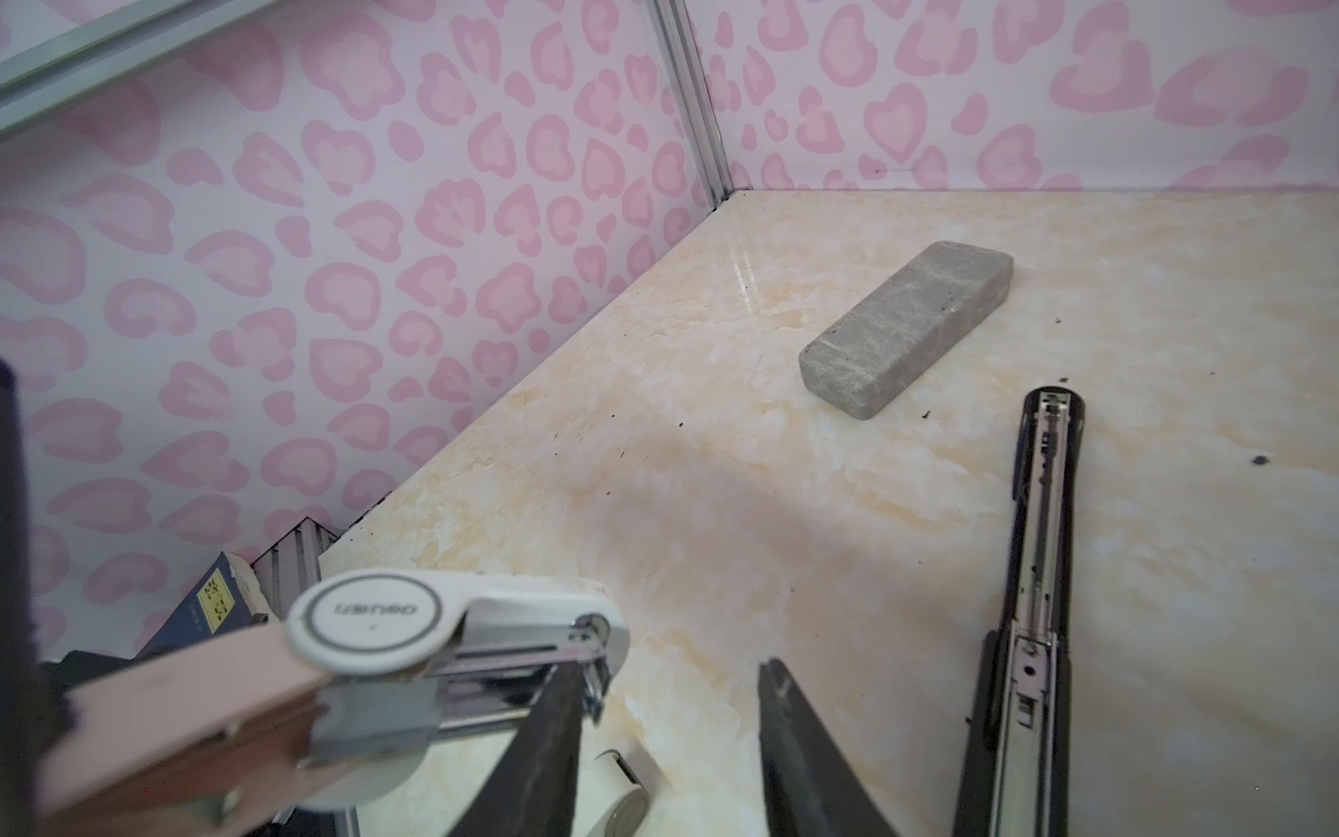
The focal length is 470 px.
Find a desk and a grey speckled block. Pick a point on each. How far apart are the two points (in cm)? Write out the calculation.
Desk: pixel (724, 471), depth: about 36.3 cm
Grey speckled block: pixel (905, 337), depth: about 33.2 cm
Offset across the image: about 15.5 cm
Depth offset = 36.3 - 33.2 = 3.1 cm
Distance = sqrt(offset across the image^2 + depth offset^2) = sqrt(15.5^2 + 3.1^2) = 15.8 cm
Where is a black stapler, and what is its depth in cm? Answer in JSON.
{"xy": [1043, 552], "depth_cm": 22.2}
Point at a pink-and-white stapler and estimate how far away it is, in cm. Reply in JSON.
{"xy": [434, 637], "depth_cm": 8.2}
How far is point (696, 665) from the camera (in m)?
0.276
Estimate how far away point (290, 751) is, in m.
0.071
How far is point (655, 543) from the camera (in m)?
0.345
